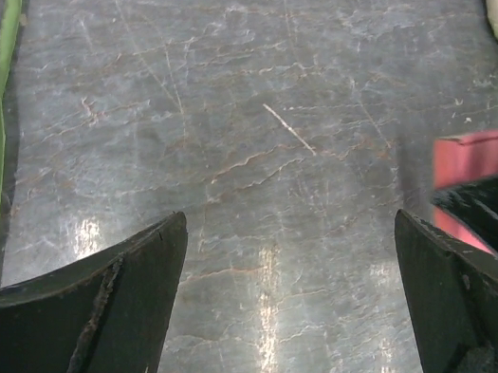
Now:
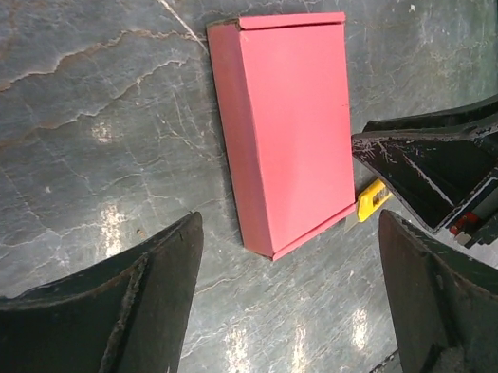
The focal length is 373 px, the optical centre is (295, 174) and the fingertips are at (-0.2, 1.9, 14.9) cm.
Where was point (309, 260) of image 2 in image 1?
[390, 295]
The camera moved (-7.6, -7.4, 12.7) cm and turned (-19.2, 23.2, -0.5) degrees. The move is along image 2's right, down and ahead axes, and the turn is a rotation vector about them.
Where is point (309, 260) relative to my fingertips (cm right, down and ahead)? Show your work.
Match in image 1: (390, 295)
Lens distortion: small
Corrected for the turn = (390, 295) rotated by (19.2, -23.2, 0.5) degrees = (234, 164)
Parallax in y = 164 - 260 = -96 px
Pixels from centre = 164 - 174 = -10 px
Depth = (focal length * move down - pixels from centre * move ahead) / parallax = (373 * (-7.4) - (-10) * 12.7) / (-96) = (-2760.2 - (-127)) / (-96) = -2633.2 / (-96) = 27.4 cm
Right of the camera = (x - centre x) * depth / focal length = (309 - 295) * 27.4 / 373 = 1.0 cm
Down from the camera = (y - centre y) * depth / focal length = (260 - 174) * 27.4 / 373 = 6.3 cm
From the fingertips = (right, down, depth) - fingertips = (1.0, 6.3, 27.4) - (-0.2, 1.9, 14.9) = (1.2, 4.4, 12.5) cm
Would the fingertips close on that exact spot? no
